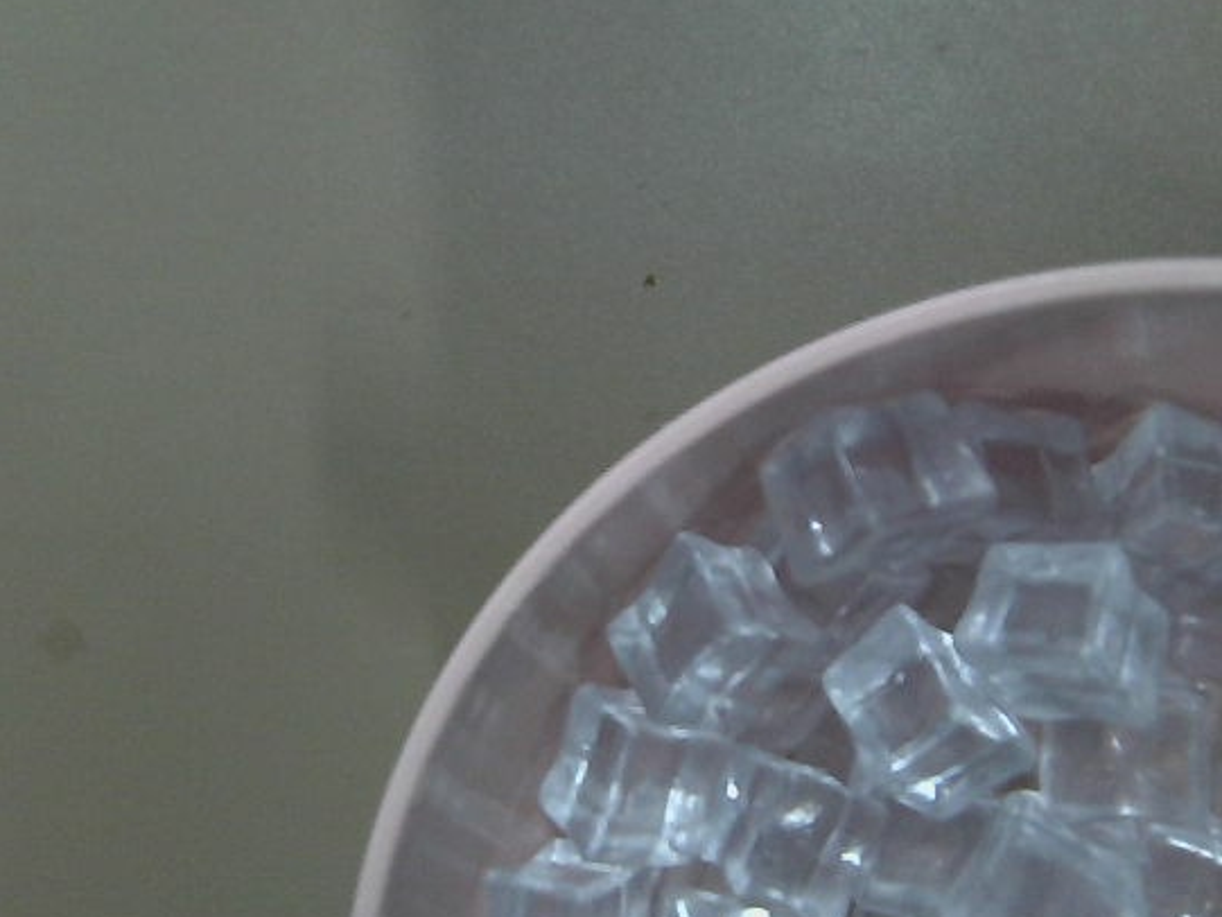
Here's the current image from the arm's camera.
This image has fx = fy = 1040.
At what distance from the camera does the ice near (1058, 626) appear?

~16.1cm

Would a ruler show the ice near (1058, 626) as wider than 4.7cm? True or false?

false

